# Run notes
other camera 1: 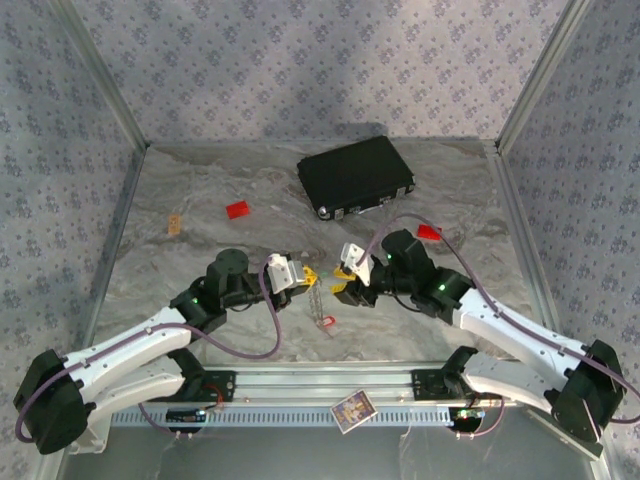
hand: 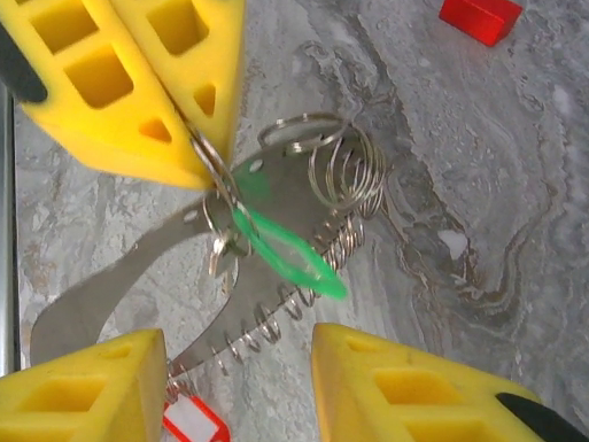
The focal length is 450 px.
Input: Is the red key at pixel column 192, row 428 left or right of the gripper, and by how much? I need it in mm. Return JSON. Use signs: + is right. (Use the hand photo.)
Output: {"right_mm": -24}
